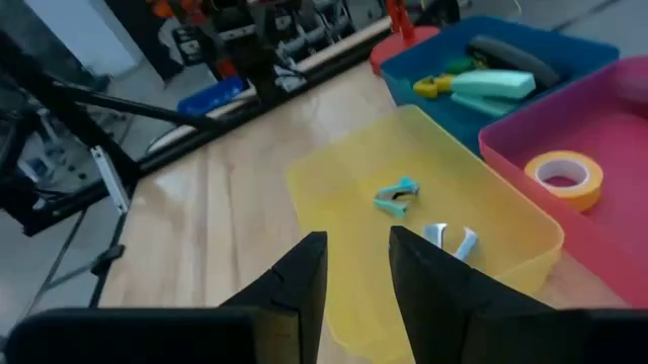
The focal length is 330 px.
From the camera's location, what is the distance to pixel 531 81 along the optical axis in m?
0.383

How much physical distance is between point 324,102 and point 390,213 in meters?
0.350

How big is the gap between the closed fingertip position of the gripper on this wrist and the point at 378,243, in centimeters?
26.8

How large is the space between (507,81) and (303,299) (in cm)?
42.8

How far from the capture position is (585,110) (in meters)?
0.354

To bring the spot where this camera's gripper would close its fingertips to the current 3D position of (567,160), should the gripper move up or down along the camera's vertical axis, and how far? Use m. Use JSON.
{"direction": "up", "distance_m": 0.043}

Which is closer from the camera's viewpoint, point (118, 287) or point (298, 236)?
point (298, 236)

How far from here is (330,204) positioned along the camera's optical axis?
17.47 inches

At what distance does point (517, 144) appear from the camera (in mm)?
352

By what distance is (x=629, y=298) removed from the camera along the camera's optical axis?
23.9 centimetres

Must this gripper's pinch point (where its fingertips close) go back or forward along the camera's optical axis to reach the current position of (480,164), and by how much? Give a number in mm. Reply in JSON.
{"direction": "forward", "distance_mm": 199}

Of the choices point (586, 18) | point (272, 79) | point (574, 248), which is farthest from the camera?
point (586, 18)

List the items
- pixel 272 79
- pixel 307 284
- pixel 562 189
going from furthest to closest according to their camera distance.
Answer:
pixel 272 79
pixel 562 189
pixel 307 284

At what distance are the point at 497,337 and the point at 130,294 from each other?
53.9 cm

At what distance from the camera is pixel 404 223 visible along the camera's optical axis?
373 millimetres

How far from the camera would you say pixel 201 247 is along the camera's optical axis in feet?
1.593

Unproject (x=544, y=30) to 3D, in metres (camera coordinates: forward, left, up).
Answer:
(0.417, -0.282, 0.198)

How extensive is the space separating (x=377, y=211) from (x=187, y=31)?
14.75 inches

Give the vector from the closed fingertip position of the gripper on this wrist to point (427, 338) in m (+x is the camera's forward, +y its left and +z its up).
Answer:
(-0.034, -0.013, -0.017)

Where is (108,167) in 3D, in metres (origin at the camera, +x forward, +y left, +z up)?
(0.671, 0.445, 0.036)

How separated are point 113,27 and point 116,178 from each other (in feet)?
15.526

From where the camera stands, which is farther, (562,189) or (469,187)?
(469,187)

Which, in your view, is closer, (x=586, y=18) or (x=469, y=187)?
(x=469, y=187)

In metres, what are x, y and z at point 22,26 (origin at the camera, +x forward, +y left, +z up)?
(3.823, 3.538, 1.854)

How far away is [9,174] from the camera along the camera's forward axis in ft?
2.211

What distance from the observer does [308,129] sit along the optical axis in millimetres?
612

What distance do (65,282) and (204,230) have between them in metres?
2.033
